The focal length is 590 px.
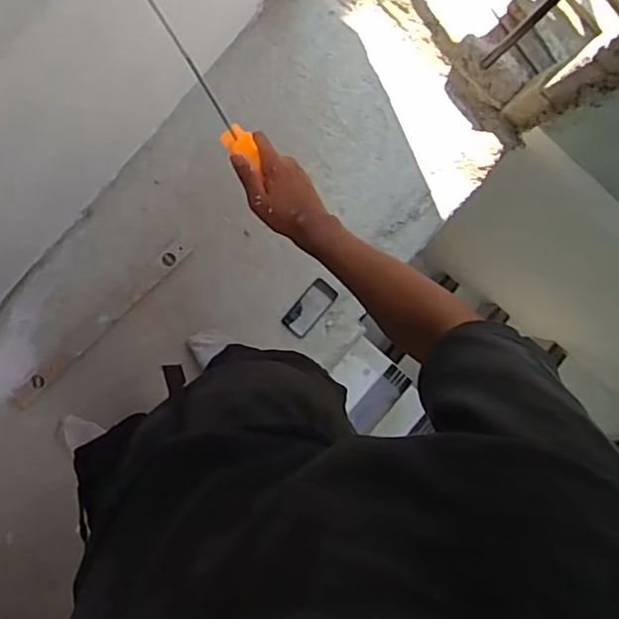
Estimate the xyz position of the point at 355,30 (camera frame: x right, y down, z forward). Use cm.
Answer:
(13.2, -80.0, 168.3)

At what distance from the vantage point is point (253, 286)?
1.668 metres

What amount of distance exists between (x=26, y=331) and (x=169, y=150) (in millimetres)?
626

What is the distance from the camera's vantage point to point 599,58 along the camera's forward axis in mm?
1268

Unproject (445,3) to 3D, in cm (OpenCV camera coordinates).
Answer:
(41.4, -92.9, 178.4)

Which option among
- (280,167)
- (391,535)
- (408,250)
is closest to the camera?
(391,535)

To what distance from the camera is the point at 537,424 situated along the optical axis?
31.6cm

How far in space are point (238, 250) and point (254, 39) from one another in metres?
0.600

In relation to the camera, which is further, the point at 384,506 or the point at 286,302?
the point at 286,302

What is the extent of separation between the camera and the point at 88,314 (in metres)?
1.594

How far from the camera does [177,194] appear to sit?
1.590 meters

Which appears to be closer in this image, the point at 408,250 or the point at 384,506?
the point at 384,506

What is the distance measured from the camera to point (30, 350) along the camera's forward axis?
62.89 inches

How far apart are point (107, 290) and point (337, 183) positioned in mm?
710

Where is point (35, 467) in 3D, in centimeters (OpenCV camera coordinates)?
(-75.1, 43.3, 160.8)

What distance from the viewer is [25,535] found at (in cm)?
162.5

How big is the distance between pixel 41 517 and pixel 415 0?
5.845ft

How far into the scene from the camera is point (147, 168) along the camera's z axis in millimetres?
1641

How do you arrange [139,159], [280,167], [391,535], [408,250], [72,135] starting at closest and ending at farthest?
[391,535]
[280,167]
[72,135]
[139,159]
[408,250]

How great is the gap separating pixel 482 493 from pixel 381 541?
60mm

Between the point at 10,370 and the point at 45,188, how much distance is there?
20.59 inches

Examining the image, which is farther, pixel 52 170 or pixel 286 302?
pixel 286 302

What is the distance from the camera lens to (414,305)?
621 millimetres
